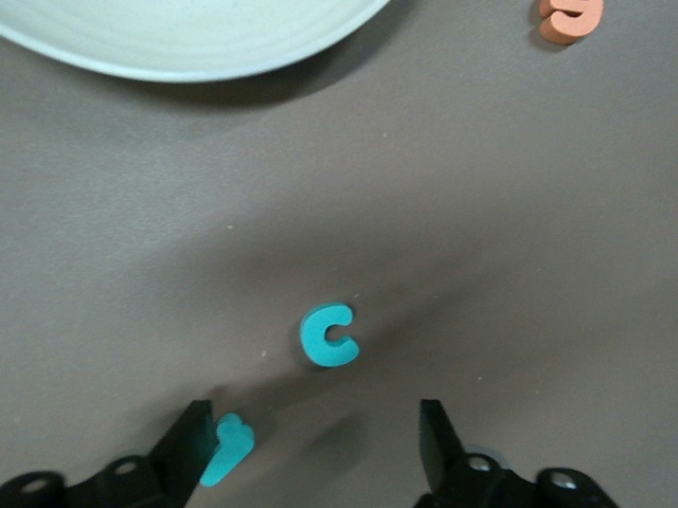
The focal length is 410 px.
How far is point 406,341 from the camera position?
17.7 centimetres

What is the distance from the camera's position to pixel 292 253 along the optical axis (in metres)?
0.165

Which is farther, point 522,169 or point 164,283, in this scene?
point 522,169

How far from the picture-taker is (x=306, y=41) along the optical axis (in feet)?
0.452

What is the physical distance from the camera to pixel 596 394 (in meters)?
0.198

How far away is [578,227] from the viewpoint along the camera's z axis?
188mm

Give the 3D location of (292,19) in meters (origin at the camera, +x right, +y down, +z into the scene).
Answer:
(-0.018, -0.088, 0.150)

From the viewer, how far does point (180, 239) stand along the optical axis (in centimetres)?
15.7

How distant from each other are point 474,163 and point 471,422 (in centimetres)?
11.7

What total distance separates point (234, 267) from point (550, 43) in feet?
0.545

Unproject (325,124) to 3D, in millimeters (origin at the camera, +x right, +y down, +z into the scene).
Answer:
(-7, -54, 163)

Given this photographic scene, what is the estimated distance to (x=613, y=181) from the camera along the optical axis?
190 mm

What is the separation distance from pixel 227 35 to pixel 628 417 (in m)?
0.250

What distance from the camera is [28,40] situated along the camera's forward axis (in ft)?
0.395

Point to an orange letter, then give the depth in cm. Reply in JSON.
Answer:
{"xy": [572, 19], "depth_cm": 17.1}

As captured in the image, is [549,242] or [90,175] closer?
[90,175]

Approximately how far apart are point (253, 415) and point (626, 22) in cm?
23.8
